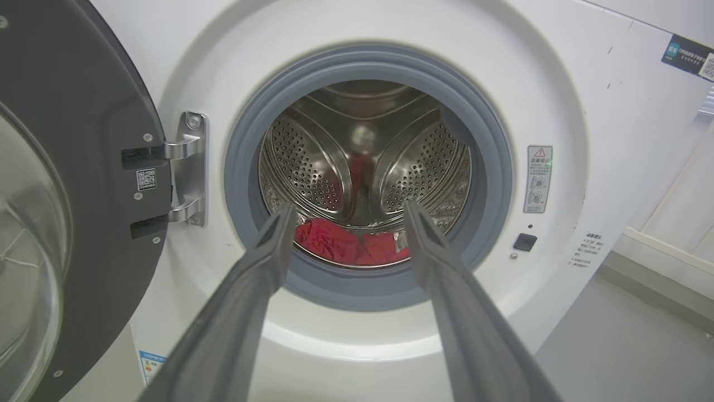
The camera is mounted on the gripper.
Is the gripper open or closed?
It is open.

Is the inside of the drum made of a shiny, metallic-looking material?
Yes, the inside of the drum has a shiny, metallic appearance.

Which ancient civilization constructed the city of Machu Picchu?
The Inca civilization

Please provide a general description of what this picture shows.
The picture shows a gripper positioned in front of an open front-loading machine with a perforated metal drum and red fabric inside.

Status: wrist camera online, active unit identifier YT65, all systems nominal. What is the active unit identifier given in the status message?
The active unit identifier is YT65.

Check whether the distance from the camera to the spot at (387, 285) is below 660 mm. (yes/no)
Yes.

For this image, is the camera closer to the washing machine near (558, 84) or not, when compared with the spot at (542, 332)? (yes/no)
Yes.

